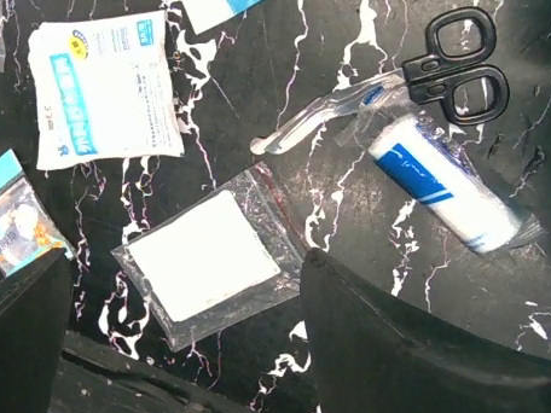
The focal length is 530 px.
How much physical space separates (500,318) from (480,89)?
0.445ft

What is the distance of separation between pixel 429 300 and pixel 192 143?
17.8cm

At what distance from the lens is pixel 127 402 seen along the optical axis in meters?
0.424

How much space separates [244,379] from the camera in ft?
1.273

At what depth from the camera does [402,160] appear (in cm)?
29.2

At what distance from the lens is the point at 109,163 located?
0.362m

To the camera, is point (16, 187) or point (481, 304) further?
point (16, 187)

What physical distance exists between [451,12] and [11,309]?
0.274 m

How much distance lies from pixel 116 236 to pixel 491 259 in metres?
0.246

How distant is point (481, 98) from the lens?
303 mm

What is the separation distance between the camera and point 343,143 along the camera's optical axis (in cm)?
32.5

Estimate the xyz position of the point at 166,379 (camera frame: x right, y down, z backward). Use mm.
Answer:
(-87, 136, -407)

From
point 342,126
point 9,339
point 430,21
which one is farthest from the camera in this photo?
point 342,126

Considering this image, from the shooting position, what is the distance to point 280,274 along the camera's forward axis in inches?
14.03

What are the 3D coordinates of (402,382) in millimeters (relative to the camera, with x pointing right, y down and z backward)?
(18, 26, -81)

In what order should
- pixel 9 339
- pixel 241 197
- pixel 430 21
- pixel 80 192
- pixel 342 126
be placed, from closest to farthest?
pixel 9 339, pixel 430 21, pixel 342 126, pixel 241 197, pixel 80 192

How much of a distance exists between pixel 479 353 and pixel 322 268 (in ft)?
0.166

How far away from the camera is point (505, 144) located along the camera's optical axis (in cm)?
30.8

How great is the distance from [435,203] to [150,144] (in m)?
0.172

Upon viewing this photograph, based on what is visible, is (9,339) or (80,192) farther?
(80,192)

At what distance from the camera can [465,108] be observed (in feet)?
1.003

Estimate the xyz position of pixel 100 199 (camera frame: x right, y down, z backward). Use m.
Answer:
(-0.129, -0.005, -0.372)

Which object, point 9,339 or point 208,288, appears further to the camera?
point 208,288
